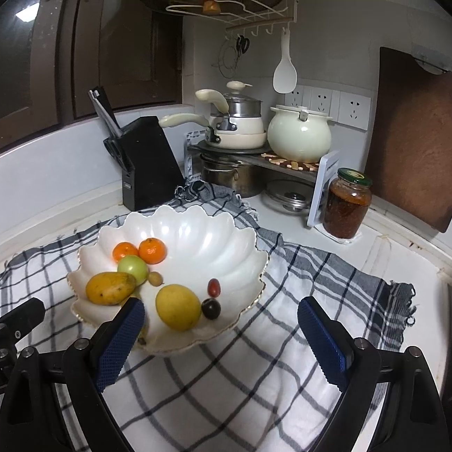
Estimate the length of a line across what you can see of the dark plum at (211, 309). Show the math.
Physical span ≈ 2.8 cm
Endpoints: (211, 298), (211, 320)
Span in pixels = 320 − 298 = 22 px
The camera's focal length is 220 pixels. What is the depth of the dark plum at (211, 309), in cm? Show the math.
Distance = focal length × physical span / span in pixels = 220 × 2.8 / 22 = 28.0 cm
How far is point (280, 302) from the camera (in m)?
0.304
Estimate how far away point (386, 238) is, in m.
0.444
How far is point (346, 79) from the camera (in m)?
0.360
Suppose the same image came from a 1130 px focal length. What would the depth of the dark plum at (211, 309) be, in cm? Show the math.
Distance = focal length × physical span / span in pixels = 1130 × 2.8 / 22 = 143.8 cm
